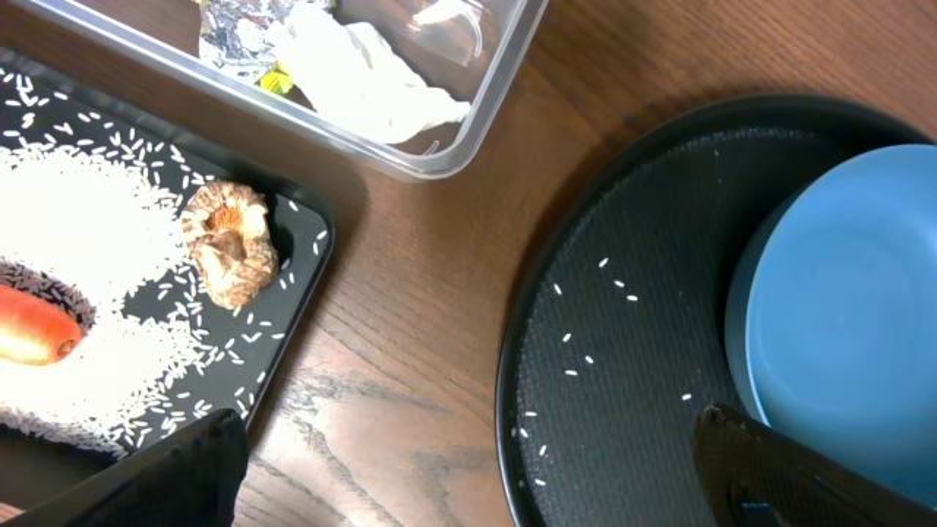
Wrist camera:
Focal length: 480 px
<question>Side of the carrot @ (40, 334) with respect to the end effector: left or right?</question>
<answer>Left.</answer>
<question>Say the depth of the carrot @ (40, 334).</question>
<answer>230 mm.</answer>
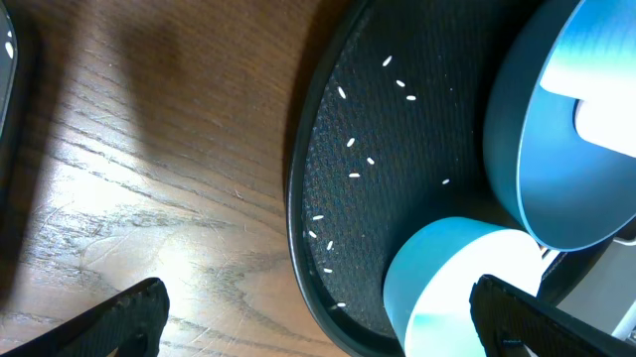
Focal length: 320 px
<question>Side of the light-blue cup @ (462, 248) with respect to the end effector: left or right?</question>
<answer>Right.</answer>
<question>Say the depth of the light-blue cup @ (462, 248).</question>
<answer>196 mm.</answer>
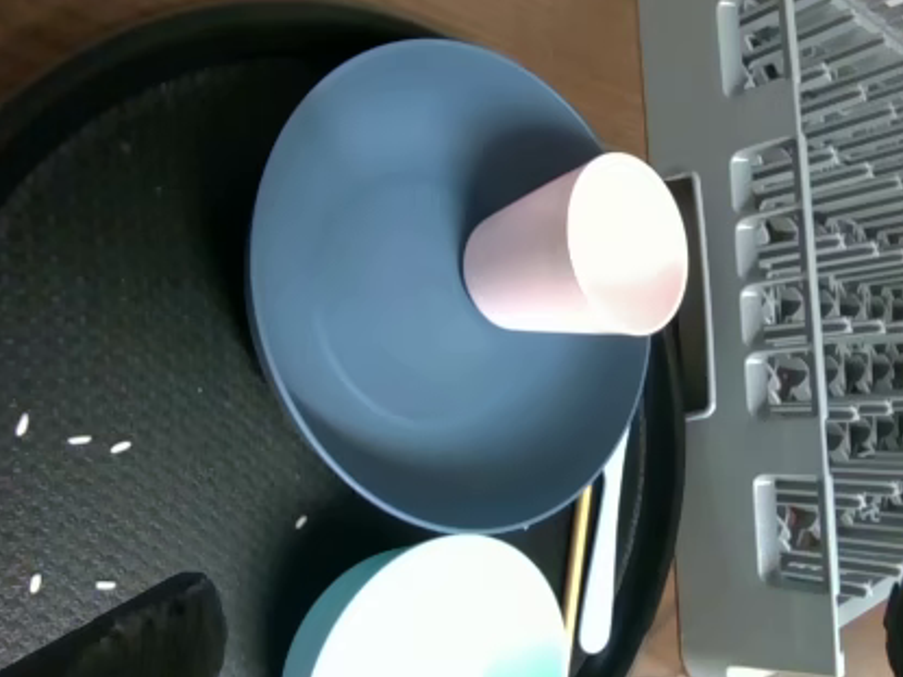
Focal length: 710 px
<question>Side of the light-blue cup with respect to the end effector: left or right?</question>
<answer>Left.</answer>
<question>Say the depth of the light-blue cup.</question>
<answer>306 mm.</answer>
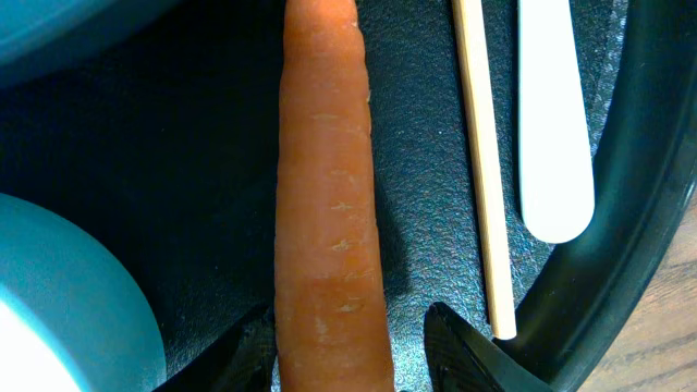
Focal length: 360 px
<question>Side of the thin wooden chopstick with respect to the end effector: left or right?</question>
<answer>Right.</answer>
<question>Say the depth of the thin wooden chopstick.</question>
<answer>108 mm.</answer>
